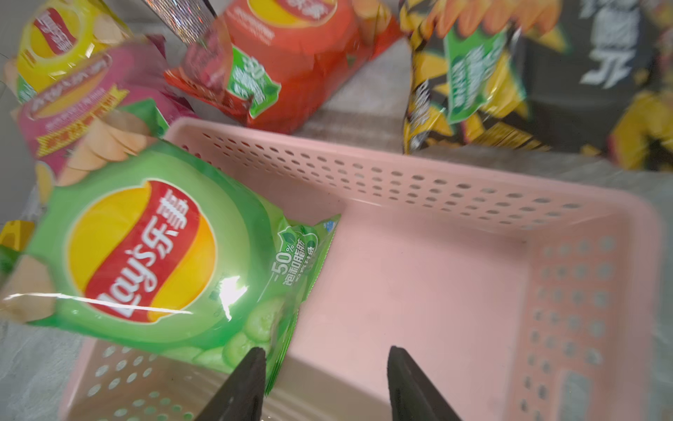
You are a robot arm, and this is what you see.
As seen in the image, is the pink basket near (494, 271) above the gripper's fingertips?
yes
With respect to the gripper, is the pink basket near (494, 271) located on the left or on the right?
right
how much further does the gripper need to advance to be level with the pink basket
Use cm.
10.3 cm
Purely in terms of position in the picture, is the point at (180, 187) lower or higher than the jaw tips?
higher
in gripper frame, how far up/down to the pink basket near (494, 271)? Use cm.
3.7 cm down
